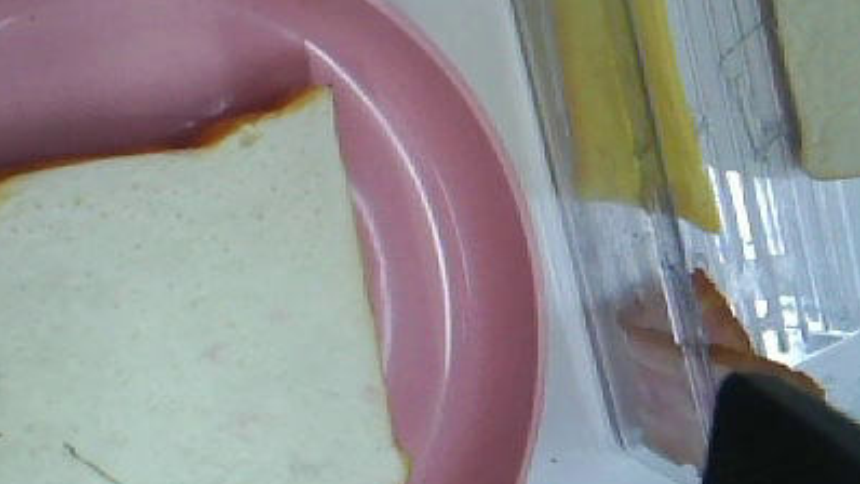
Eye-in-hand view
The lateral correction needed for the bread slice seen at (x=106, y=372) is to the left.
In the pointing direction, the distance still to close between the jaws and the bread slice seen at (x=106, y=372) is 11.4 cm.
